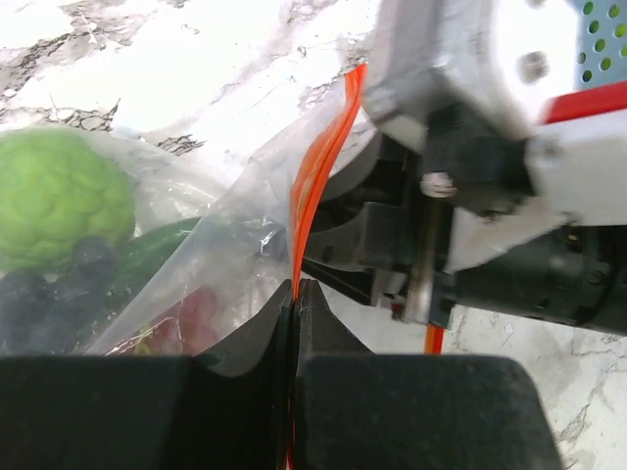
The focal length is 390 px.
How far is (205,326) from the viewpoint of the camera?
0.223 m

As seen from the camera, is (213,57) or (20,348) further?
(213,57)

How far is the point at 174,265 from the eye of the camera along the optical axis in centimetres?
21.7

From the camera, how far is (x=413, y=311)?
0.124m

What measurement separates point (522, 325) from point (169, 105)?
11.69 inches

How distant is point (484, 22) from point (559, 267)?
0.102m

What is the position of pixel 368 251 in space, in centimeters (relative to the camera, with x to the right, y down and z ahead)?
(1.7, 0.3, 12.3)

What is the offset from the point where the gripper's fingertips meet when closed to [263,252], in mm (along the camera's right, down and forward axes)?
(-25, -11, 77)

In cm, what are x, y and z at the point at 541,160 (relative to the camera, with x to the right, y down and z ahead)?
(4.4, -1.6, 7.5)

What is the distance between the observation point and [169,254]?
0.713 ft

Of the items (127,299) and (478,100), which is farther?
(127,299)

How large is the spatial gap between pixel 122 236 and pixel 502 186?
191 mm

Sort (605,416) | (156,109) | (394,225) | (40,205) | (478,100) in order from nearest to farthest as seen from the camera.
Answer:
(478,100), (394,225), (40,205), (156,109), (605,416)

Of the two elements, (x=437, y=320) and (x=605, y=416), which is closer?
(x=437, y=320)

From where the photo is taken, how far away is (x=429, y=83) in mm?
69

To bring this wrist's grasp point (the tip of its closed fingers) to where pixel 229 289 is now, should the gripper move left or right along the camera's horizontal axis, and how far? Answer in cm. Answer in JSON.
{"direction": "left", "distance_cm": 4.6}

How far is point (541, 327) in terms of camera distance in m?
0.291

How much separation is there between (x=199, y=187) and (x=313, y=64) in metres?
0.125

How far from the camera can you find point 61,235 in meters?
0.188

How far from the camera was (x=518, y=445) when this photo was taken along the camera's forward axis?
0.094 ft

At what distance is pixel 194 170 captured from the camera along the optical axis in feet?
0.808

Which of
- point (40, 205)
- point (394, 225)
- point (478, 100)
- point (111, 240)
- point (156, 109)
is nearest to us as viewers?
point (478, 100)

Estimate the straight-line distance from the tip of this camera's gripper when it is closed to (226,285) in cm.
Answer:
9.6

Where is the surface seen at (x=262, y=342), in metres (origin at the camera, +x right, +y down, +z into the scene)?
(-0.012, 0.022, 0.085)

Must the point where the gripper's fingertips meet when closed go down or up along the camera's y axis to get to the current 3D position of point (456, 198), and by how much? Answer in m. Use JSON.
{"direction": "up", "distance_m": 0.029}

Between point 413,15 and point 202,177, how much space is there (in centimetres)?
19.4
